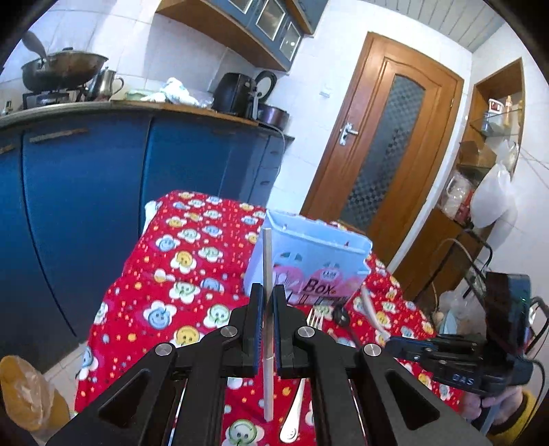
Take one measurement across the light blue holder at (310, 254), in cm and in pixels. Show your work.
True span ≈ 12.9 cm
Edge pixels: (301, 303), (323, 222)
Span in pixels = sqrt((323 - 301)^2 + (303 - 222)^2) = 84 px
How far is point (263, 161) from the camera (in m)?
1.305
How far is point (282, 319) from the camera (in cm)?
8.7
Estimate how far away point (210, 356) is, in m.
0.063
